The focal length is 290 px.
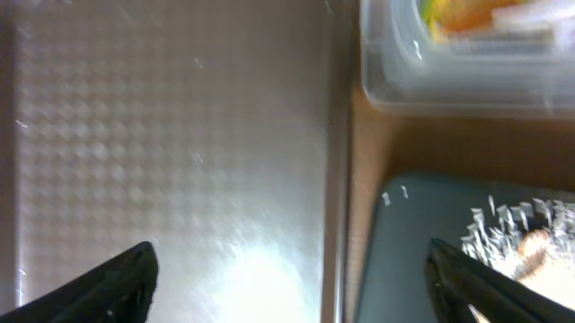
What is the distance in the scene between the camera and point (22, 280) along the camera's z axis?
0.26 m

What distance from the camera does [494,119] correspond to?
194 millimetres

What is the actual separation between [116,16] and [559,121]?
0.33 metres

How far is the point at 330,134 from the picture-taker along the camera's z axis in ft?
0.69

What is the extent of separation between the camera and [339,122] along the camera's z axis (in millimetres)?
210

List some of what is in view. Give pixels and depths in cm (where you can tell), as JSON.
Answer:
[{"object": "wrapper", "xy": [458, 13], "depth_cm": 17.3}, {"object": "clear tub", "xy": [450, 85]}, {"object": "black tray", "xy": [422, 251]}]

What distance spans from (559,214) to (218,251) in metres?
0.24

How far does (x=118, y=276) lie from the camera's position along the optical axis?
0.07 m

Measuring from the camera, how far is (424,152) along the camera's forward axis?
0.662 feet

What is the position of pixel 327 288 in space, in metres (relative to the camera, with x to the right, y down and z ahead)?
(0.032, 0.095, 0.215)

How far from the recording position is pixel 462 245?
19.8 centimetres

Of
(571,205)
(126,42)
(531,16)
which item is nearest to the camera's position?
(531,16)

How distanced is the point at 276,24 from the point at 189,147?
0.12 meters

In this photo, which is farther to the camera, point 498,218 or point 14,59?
point 14,59

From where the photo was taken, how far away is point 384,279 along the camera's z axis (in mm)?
208

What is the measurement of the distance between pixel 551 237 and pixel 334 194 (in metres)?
0.14

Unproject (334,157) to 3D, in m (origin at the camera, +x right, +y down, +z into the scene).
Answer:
(0.036, -0.002, 0.211)

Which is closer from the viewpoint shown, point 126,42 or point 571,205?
point 571,205
